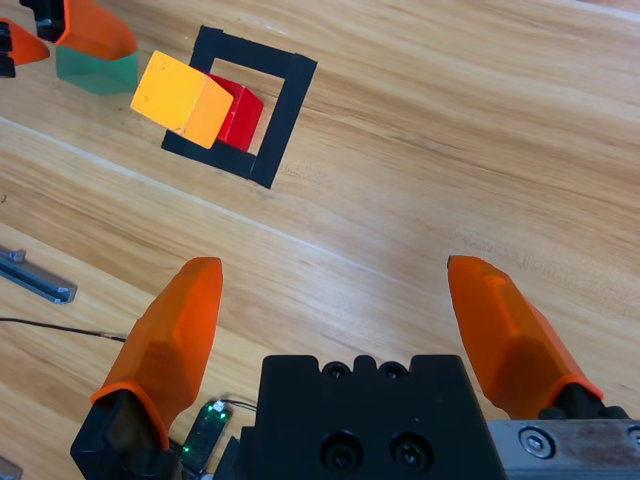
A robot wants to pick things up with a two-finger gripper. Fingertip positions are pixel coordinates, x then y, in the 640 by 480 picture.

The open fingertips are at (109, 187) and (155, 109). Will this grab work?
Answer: No

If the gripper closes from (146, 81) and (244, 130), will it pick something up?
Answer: Yes

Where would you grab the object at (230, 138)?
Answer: [[148, 152], [246, 65]]

